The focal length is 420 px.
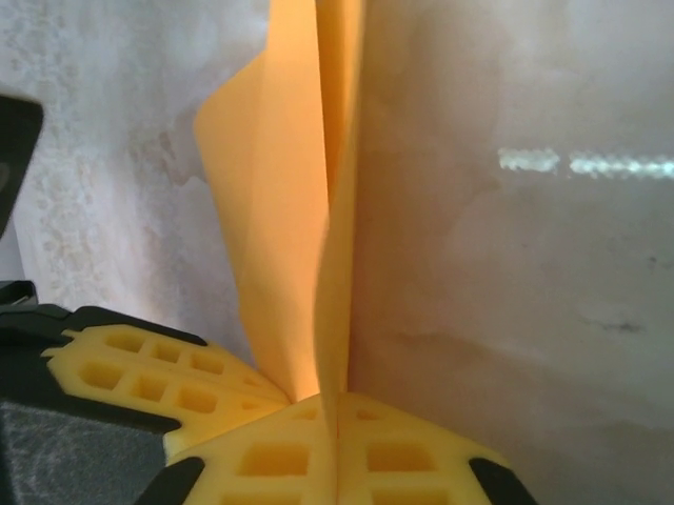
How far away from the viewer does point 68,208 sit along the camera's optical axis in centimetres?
28.5

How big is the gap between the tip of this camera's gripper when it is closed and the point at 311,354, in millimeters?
22

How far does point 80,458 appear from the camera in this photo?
84 millimetres

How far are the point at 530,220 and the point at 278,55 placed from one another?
0.069 metres

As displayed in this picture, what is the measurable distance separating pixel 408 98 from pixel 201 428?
0.086 meters

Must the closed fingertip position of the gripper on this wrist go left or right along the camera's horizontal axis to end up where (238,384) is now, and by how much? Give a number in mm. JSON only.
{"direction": "left", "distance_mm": 29}

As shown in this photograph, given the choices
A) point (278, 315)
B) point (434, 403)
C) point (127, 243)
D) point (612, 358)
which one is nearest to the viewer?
point (612, 358)

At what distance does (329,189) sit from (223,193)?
48 mm

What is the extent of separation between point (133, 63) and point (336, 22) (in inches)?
4.65

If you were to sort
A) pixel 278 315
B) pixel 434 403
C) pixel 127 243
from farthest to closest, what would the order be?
pixel 127 243
pixel 278 315
pixel 434 403

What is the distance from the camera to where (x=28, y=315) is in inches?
4.59

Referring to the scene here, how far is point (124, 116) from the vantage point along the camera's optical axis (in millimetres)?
180

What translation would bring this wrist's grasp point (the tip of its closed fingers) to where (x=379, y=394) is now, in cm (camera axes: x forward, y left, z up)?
(0.4, -0.9, 0.3)

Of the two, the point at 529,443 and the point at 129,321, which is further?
the point at 129,321

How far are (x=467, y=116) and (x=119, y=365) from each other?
3.97 inches

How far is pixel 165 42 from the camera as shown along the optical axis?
0.463ft

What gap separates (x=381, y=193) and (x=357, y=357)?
0.132ft

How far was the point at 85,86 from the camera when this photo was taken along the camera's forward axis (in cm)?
21.2

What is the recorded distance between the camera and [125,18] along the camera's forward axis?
0.530 ft

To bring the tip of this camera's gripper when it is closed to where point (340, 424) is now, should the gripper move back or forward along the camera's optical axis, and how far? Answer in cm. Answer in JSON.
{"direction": "back", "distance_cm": 1.9}

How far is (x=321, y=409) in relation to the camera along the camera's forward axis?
80mm

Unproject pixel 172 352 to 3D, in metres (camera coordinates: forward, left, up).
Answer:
(0.123, 0.049, -0.029)

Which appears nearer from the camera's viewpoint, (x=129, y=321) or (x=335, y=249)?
(x=335, y=249)

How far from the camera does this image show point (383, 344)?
0.093m

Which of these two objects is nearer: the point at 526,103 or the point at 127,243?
the point at 526,103

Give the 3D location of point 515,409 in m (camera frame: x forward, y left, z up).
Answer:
(0.073, -0.032, -0.027)

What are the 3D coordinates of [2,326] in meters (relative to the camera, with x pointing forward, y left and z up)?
(0.103, 0.084, -0.018)
